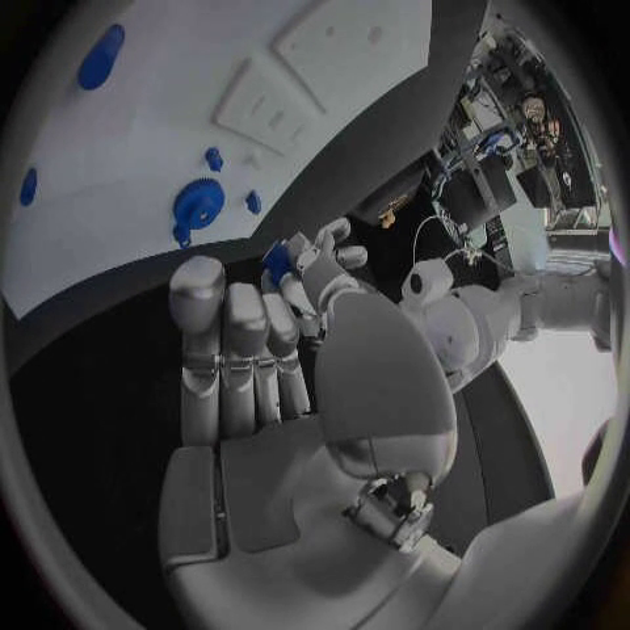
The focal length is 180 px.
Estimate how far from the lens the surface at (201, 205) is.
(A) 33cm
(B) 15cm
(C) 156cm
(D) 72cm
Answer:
B
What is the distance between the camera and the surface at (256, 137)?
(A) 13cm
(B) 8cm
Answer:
A
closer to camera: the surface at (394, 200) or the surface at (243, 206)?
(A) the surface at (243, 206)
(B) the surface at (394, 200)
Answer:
A
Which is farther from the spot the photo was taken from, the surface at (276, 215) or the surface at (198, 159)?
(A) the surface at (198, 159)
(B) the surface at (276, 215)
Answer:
B
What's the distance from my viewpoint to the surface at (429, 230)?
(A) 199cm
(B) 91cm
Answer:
A
